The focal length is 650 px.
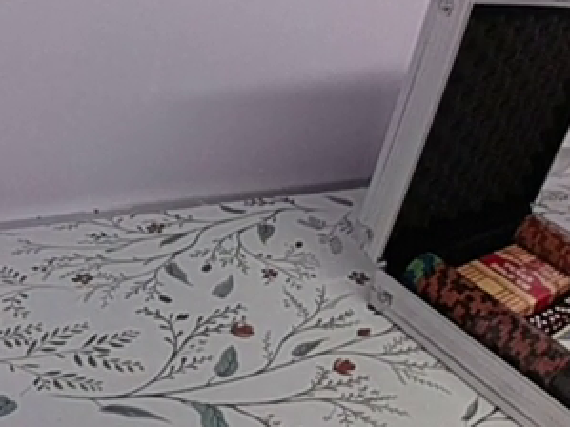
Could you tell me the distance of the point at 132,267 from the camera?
0.488 meters

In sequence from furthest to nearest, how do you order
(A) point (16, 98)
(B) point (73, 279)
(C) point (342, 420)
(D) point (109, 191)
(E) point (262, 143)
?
(E) point (262, 143), (D) point (109, 191), (A) point (16, 98), (B) point (73, 279), (C) point (342, 420)

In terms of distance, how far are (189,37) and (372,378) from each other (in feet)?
1.057

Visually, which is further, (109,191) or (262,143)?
(262,143)

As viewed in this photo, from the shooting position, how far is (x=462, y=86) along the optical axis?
1.303ft

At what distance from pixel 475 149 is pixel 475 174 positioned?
29 mm

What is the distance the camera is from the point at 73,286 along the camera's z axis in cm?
45.6

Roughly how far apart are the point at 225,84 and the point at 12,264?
24.6cm

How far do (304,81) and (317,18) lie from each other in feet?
0.204

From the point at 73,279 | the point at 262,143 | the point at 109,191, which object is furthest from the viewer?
the point at 262,143

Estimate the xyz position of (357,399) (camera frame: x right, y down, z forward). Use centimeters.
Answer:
(4.5, 11.6, 39.3)

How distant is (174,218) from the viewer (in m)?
0.559

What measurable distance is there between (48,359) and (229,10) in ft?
1.080

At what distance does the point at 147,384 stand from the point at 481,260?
10.92 inches

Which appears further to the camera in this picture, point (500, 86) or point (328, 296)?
point (328, 296)

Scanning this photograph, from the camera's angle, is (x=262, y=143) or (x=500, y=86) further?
(x=262, y=143)

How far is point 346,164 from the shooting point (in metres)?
0.681

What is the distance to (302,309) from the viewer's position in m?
0.468

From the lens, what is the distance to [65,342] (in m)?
0.405

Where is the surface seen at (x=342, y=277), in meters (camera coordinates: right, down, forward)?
(0.045, 0.050, 0.511)

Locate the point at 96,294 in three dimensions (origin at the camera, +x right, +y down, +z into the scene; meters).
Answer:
(-0.136, 0.059, 0.454)

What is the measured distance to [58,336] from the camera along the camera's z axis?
408 millimetres

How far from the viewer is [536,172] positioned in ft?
1.752
